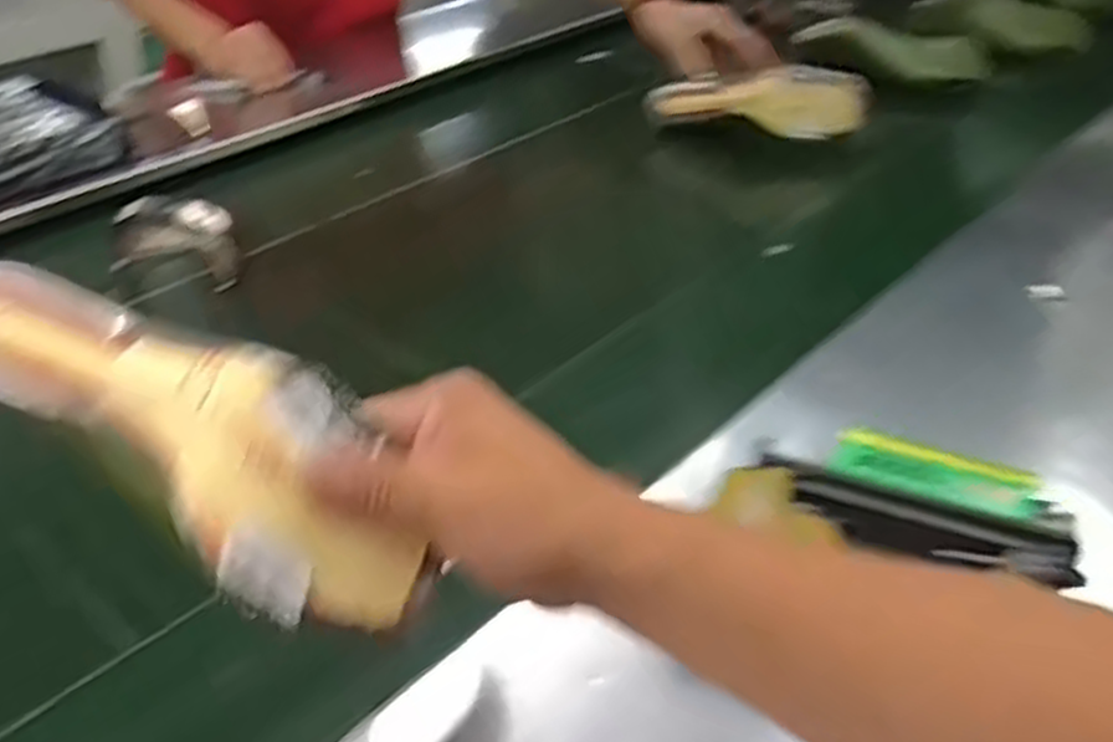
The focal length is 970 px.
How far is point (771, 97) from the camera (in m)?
1.11
